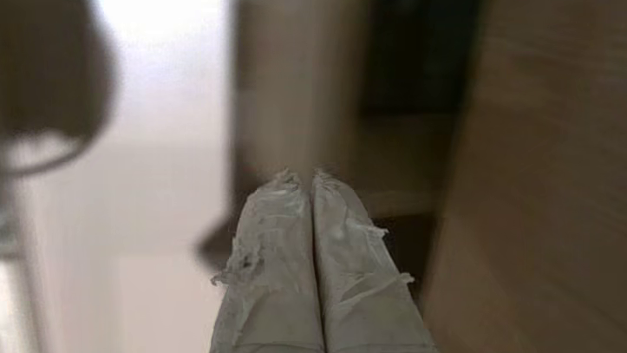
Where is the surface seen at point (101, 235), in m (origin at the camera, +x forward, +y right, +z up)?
(0.423, -0.167, -0.046)

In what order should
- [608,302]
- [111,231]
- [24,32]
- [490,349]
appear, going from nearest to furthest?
[608,302], [490,349], [24,32], [111,231]

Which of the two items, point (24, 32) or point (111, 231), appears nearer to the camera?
point (24, 32)

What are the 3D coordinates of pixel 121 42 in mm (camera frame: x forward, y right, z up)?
(374, -129, 89)

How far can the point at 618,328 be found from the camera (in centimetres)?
22.5

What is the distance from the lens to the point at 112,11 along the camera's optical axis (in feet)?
1.197

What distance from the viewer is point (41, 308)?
42.5 centimetres

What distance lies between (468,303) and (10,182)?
31.3 cm

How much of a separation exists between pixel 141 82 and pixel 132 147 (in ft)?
0.160

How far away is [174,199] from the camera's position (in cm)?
43.8

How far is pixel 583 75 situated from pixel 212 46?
9.94 inches

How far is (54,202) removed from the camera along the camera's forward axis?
39.8 centimetres

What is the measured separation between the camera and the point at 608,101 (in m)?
0.223

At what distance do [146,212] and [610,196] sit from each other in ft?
1.058

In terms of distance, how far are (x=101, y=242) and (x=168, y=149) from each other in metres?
0.092

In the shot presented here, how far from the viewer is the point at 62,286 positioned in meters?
0.426

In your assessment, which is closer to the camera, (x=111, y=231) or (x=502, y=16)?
(x=502, y=16)

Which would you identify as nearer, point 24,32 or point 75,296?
point 24,32

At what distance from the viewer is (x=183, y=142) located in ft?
1.384

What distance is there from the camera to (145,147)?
40.9cm

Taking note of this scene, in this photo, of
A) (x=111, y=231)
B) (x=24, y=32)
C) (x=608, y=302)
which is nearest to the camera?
(x=608, y=302)

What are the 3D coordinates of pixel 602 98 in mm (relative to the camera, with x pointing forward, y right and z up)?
(226, 108, 29)

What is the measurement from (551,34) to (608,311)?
114mm
